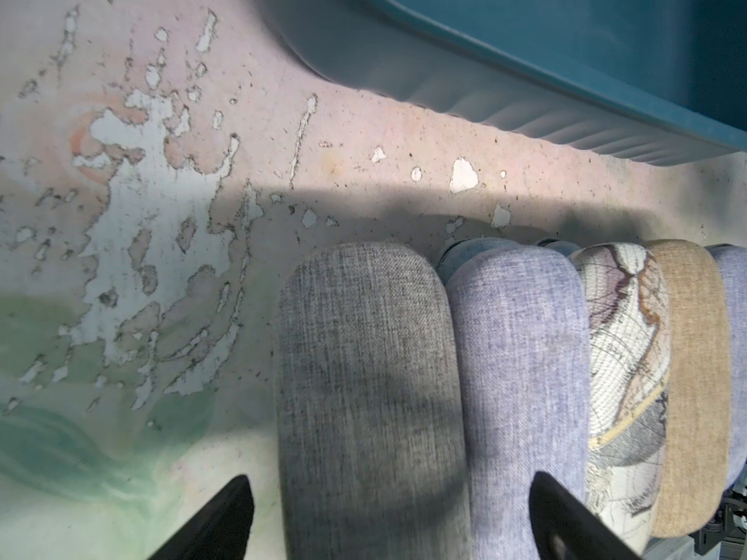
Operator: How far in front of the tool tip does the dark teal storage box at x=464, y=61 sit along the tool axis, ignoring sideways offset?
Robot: 6.9 centimeters
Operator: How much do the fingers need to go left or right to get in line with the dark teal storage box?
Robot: right: 2.5 centimeters
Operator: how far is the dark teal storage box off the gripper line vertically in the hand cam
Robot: up: 10.7 centimeters
